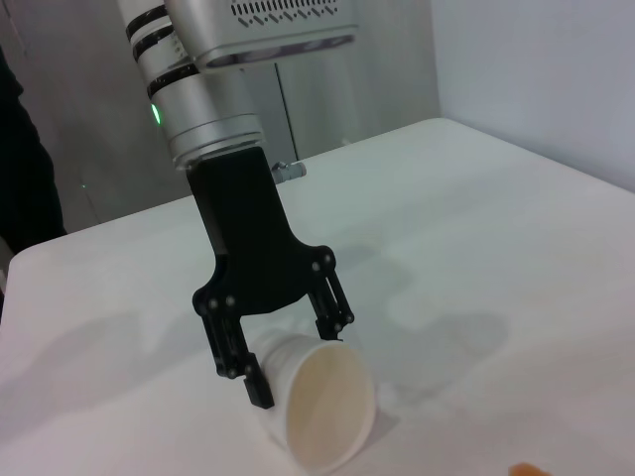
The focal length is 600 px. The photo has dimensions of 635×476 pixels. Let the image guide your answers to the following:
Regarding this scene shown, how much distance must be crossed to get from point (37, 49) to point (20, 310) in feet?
2.935

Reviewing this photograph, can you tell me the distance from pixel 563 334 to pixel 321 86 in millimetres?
1074

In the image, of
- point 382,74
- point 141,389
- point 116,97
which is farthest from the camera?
point 116,97

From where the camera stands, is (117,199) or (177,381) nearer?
(177,381)

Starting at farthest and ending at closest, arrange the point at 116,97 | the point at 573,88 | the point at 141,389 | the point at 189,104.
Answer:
the point at 116,97 → the point at 573,88 → the point at 141,389 → the point at 189,104

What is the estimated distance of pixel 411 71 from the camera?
1097 mm

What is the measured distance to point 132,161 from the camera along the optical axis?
1447 millimetres

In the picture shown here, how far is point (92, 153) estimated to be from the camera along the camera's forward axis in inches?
55.72

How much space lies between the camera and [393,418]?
0.386m

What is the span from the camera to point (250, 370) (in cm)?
32.9

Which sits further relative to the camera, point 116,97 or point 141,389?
point 116,97

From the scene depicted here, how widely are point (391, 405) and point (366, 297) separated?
0.403 feet

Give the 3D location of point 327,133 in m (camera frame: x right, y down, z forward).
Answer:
(0.009, -0.260, 1.470)

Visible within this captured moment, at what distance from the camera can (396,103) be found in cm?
118.2

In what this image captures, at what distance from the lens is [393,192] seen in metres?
0.666

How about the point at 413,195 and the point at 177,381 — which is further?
the point at 413,195

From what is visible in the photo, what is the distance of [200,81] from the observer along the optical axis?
30.3cm

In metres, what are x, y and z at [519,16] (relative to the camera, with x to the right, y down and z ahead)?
(0.208, -0.238, 0.645)

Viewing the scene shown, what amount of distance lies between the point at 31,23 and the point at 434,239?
3.538 feet

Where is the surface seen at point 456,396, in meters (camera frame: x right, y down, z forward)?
(0.087, 0.102, 0.394)

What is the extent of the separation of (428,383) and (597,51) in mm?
367

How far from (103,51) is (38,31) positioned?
0.429 ft

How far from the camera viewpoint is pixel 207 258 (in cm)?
60.9
